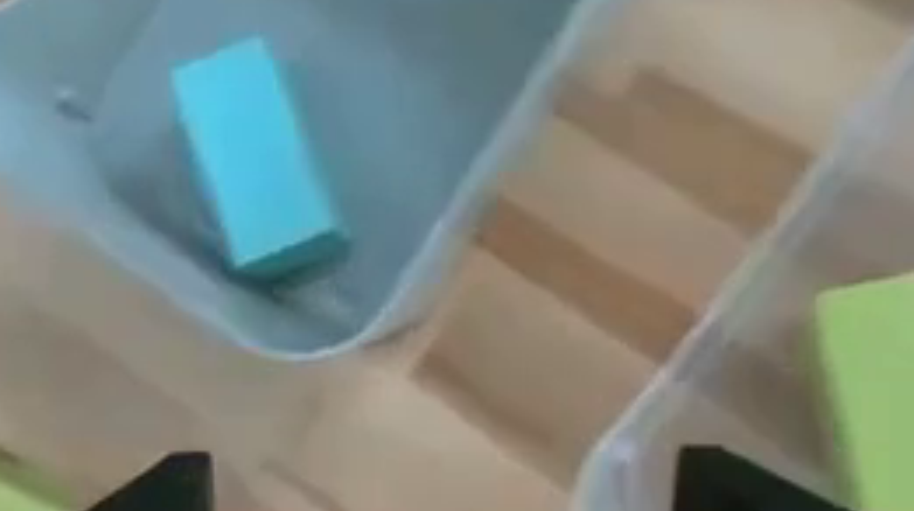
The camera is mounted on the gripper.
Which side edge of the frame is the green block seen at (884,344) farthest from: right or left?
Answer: Left.
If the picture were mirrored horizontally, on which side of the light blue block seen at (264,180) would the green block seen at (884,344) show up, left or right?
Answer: Left.
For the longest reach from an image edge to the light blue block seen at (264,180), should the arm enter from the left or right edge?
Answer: Right.
